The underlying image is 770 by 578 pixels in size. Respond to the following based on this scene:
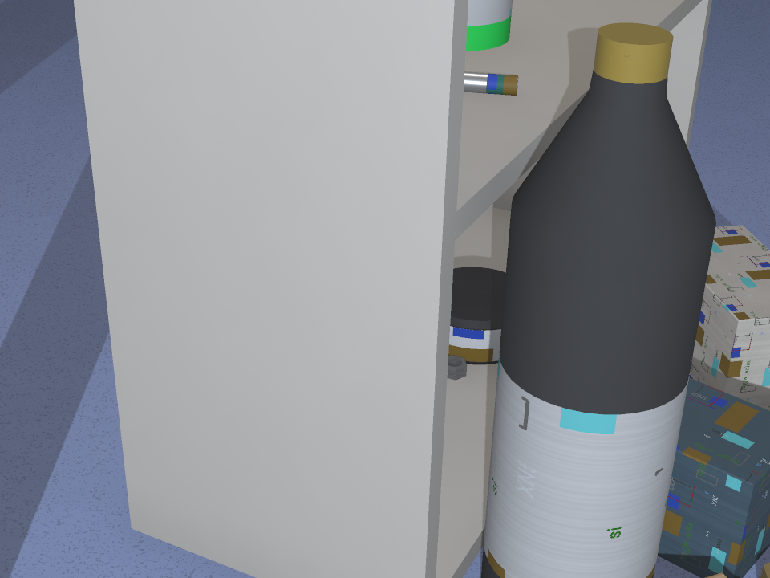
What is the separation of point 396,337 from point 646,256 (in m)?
0.116

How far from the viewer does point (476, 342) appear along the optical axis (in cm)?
78.8

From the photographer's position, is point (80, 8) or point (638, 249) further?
point (80, 8)

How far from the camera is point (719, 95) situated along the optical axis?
52.40 inches

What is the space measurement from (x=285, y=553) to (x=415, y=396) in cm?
14.2

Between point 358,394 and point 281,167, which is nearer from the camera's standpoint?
point 281,167

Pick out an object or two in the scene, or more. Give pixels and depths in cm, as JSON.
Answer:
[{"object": "bottle", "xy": [597, 327], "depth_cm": 48.9}]

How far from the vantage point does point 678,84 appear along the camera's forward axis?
0.901m

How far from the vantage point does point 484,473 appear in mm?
698

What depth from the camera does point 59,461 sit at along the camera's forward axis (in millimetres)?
720

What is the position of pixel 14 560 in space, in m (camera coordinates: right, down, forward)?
(-0.204, 0.150, 0.643)

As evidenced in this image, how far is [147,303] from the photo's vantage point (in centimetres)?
58.2

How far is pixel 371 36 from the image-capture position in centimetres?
45.9

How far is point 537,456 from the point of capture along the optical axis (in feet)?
1.745

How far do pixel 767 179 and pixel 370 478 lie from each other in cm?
70.3

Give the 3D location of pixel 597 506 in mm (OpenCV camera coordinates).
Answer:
(97, 100, 534)

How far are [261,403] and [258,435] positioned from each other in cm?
2.0
